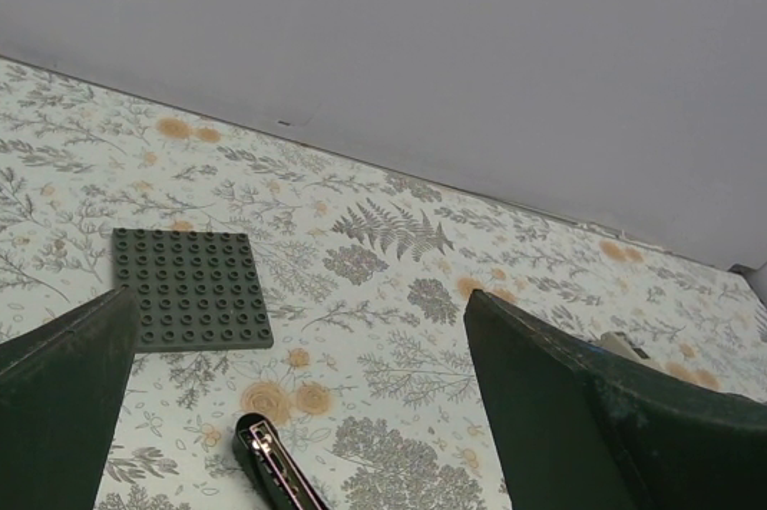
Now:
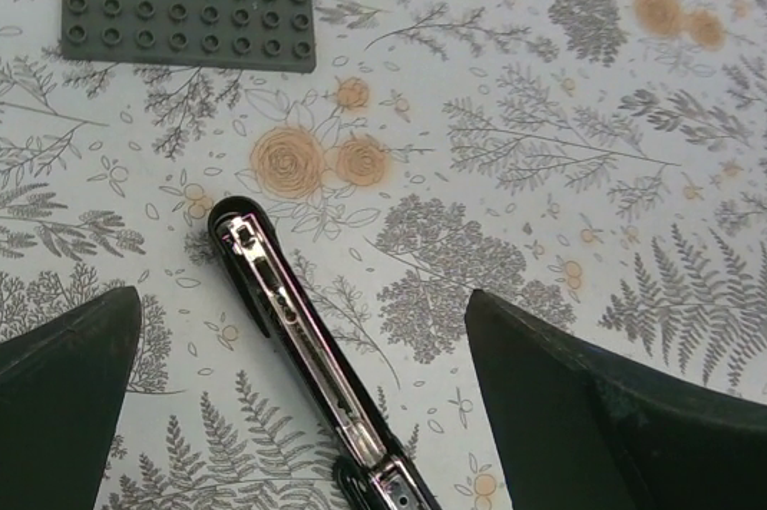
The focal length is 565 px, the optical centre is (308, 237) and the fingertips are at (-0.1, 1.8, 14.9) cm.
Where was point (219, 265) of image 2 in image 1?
[231, 475]
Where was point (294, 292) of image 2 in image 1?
[295, 472]
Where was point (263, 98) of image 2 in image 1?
[243, 366]
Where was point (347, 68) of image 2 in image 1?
[292, 343]
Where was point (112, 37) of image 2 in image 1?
[149, 337]
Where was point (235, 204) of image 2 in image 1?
[250, 417]
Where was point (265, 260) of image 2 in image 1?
[273, 452]
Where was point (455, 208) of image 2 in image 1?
[380, 422]
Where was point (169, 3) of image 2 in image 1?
[181, 315]
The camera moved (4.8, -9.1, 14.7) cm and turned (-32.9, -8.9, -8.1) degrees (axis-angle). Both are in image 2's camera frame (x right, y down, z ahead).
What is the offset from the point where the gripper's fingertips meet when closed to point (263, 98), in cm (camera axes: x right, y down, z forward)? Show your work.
Match in image 1: (243, 366)
Lens distortion: small
Corrected for the turn = (243, 366) rotated by (32.9, 8.9, 8.1) degrees = (338, 27)
Parallax in x = 338 - 263 = 75 px
Pixels from centre = 338 - 308 = 30 px
Depth = (focal length * move right - pixels from centre * move ahead) / parallax = (565 * 4.8 - 30 * 14.7) / 75 = (2712 - 441) / 75 = 2271 / 75 = 30.3 cm
Right of the camera = (x - centre x) * depth / focal length = (263 - 308) * 30.3 / 565 = -2.4 cm
Down from the camera = (y - centre y) * depth / focal length = (98 - 237) * 30.3 / 565 = -7.5 cm
Offset = (right, down, depth) - fingertips = (-2.4, -7.5, 30.3) - (-0.1, 1.8, 14.9) = (-2.3, -9.3, 15.4) cm
Would the fingertips close on that exact spot? no
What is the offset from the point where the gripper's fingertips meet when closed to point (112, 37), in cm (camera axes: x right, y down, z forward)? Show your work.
Match in image 1: (149, 337)
Lens distortion: small
Corrected for the turn = (149, 337) rotated by (32.9, 8.9, 8.1) degrees = (245, -18)
Parallax in x = 245 - 112 = 133 px
Pixels from centre = 245 - 308 = -63 px
Depth = (focal length * move right - pixels from centre * move ahead) / parallax = (565 * 4.8 - (-63) * 14.7) / 133 = (2712 - (-926.1)) / 133 = 3638.1 / 133 = 27.4 cm
Right of the camera = (x - centre x) * depth / focal length = (112 - 308) * 27.4 / 565 = -9.5 cm
Down from the camera = (y - centre y) * depth / focal length = (37 - 237) * 27.4 / 565 = -9.7 cm
Offset = (right, down, depth) - fingertips = (-9.5, -9.7, 27.4) - (-0.1, 1.8, 14.9) = (-9.4, -11.5, 12.5) cm
Would the fingertips close on that exact spot? no
